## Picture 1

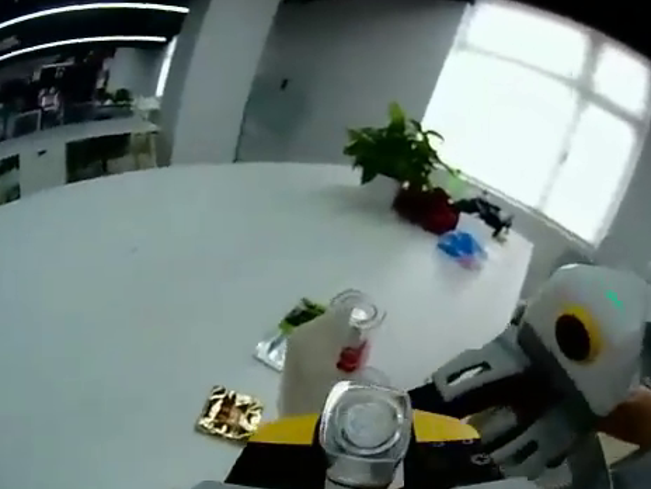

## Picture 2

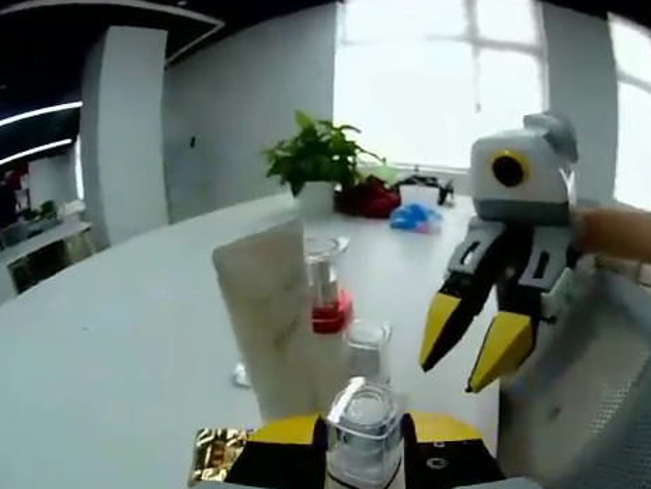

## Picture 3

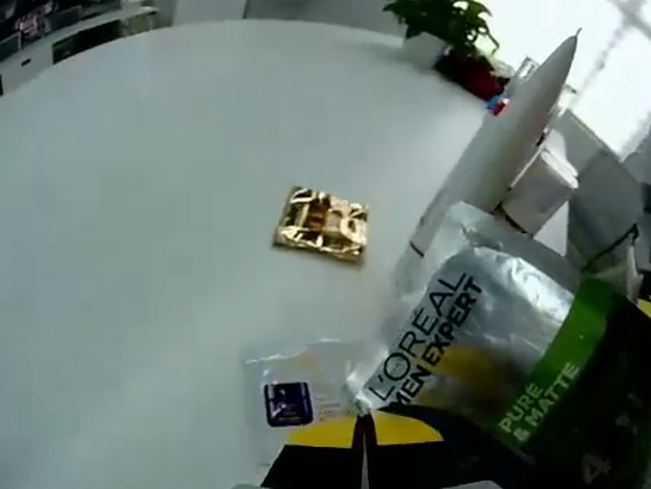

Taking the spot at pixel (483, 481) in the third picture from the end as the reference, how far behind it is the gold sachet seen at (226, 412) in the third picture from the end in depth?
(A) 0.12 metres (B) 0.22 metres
B
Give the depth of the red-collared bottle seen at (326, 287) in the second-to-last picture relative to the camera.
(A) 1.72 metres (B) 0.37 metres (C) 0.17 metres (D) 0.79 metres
C
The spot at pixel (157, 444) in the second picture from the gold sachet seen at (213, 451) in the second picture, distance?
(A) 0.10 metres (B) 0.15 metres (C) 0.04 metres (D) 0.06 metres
D
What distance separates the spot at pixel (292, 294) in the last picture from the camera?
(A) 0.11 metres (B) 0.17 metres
B
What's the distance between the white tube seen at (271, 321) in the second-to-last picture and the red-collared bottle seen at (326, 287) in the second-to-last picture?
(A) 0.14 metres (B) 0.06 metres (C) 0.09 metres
B
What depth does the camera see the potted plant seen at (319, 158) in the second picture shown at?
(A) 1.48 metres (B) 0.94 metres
B
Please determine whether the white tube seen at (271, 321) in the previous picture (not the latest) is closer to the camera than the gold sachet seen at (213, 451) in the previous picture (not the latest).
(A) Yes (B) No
A
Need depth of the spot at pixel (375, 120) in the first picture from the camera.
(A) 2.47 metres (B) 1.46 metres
A
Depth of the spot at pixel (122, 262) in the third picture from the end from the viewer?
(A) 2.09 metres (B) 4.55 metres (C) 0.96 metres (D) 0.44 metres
D
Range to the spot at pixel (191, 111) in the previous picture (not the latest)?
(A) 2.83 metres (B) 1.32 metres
A
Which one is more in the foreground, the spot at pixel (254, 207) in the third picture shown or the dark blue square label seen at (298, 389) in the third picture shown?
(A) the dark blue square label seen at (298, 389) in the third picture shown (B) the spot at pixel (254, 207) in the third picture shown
A
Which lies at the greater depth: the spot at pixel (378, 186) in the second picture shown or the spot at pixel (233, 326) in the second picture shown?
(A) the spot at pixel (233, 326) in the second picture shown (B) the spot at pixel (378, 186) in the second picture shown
B
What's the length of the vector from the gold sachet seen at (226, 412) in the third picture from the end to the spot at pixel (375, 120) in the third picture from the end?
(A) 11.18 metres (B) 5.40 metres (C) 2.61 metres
C
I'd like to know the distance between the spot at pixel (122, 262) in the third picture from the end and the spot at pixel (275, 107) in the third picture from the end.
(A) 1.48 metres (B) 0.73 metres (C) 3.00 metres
C
